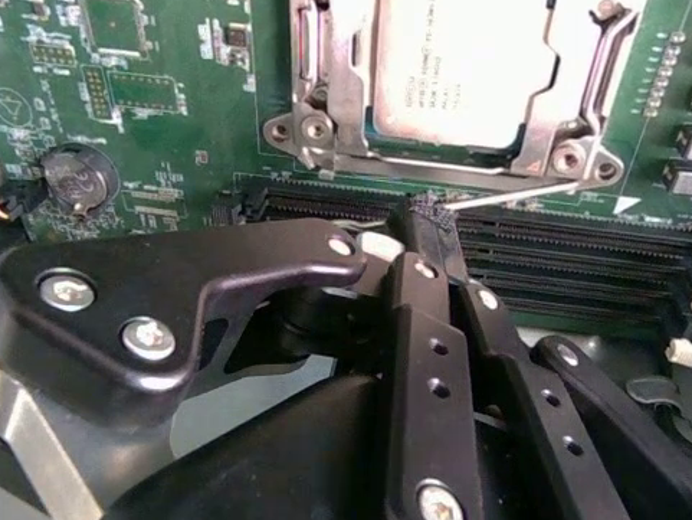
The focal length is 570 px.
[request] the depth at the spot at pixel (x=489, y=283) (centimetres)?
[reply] I'd say 19 cm.
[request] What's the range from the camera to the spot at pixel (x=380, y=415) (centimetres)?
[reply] The camera is 8 cm from the spot at pixel (x=380, y=415).
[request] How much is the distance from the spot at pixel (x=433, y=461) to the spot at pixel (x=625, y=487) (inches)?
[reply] That's roughly 2 in.
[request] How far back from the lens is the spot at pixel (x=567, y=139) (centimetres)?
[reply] I'd say 15 cm.
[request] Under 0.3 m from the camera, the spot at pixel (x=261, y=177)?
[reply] Yep.
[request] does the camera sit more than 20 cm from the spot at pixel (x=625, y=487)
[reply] Nope.
